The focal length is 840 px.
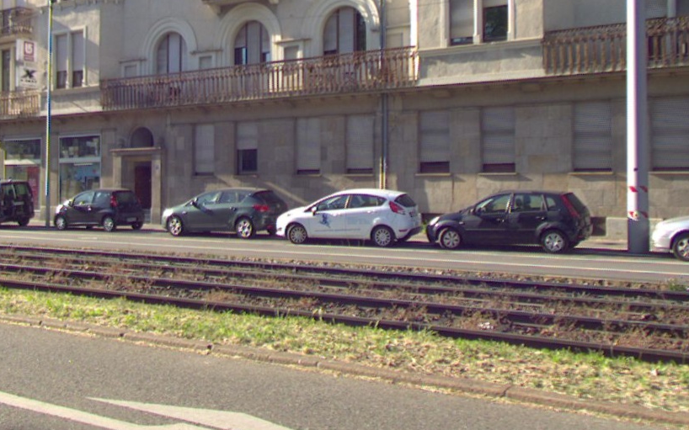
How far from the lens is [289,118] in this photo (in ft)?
95.6

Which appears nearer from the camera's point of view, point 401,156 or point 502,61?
point 502,61

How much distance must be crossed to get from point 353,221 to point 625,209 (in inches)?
289

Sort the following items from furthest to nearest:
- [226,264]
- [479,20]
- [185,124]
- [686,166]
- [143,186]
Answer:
[143,186] > [185,124] > [479,20] > [686,166] > [226,264]

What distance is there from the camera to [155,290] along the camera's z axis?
11.6 m

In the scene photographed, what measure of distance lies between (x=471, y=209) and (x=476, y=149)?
5011 mm

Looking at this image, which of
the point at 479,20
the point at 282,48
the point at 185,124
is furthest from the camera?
the point at 185,124

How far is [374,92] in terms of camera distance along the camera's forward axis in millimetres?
27374

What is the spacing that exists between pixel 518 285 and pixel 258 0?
1975 centimetres

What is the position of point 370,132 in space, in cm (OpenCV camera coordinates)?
(76, -264, 2790)

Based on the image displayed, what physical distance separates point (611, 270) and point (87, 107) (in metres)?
23.4

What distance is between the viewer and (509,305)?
10.7 m

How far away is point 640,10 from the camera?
20468 mm

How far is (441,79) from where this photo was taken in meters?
25.7

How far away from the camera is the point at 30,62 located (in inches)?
1317

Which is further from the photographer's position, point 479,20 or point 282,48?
point 282,48

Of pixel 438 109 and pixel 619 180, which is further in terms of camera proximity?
pixel 438 109

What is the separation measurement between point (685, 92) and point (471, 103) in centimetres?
559

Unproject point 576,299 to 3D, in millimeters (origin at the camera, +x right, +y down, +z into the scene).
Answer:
(2644, 945, 10548)

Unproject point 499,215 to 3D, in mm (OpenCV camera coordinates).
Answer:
(3605, -5, 21189)

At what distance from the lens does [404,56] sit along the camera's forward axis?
26486 millimetres

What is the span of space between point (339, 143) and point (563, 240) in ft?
31.8

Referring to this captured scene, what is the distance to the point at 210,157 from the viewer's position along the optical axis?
31060 mm
